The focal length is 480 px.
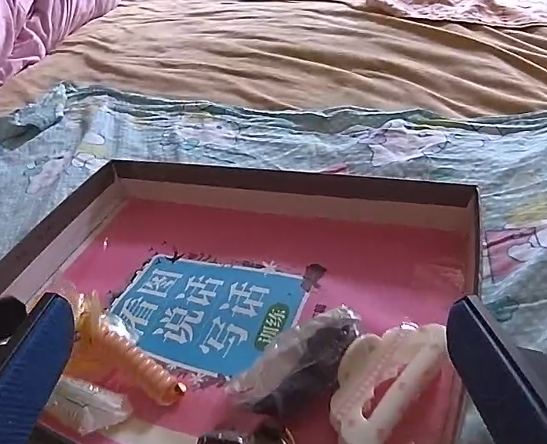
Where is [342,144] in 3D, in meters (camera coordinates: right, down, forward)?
(0.063, -0.069, 0.429)

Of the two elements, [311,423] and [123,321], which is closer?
[311,423]

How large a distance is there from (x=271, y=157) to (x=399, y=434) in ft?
0.94

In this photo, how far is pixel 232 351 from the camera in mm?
270

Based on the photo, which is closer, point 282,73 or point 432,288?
point 432,288

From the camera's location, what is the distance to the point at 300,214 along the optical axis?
0.36 meters

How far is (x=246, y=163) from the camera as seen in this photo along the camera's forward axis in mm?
437

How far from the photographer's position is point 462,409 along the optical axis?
0.592ft

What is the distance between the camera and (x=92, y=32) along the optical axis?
0.98 m

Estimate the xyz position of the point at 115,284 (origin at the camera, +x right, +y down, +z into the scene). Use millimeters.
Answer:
(-112, 46, 329)

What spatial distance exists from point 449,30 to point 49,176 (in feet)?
1.79

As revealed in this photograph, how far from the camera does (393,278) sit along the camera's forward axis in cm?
29.5

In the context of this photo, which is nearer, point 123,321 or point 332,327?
point 332,327

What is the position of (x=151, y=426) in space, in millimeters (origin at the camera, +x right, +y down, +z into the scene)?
(-63, 110, 235)

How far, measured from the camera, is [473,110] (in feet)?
1.47

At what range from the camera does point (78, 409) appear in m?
0.22

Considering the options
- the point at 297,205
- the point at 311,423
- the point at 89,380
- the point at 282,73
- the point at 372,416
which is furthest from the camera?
the point at 282,73

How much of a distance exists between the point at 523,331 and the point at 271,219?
0.20 m

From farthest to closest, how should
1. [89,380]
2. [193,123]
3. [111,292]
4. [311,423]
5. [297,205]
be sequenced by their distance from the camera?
[193,123] → [297,205] → [111,292] → [89,380] → [311,423]

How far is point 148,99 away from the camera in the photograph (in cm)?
60.4

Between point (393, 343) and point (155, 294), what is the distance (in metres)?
0.16

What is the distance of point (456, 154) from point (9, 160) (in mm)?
511

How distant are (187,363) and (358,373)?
10.4 cm
